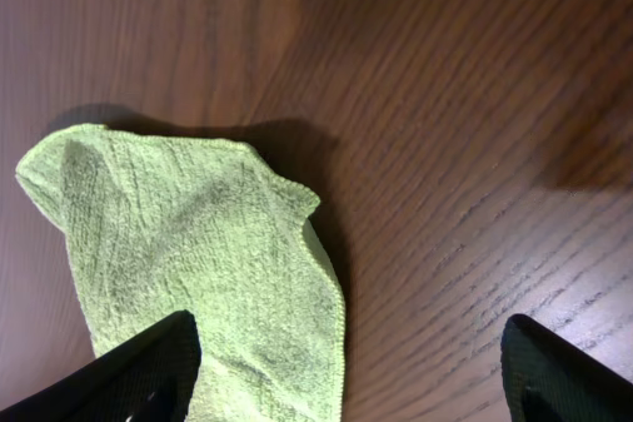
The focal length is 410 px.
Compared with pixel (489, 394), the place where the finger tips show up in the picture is higher.
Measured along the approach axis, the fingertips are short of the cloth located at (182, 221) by 10.8 centimetres.
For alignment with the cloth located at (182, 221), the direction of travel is left.
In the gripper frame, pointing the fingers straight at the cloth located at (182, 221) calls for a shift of 8.4 centimetres to the left and 2.6 centimetres down.
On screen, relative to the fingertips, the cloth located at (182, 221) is higher.
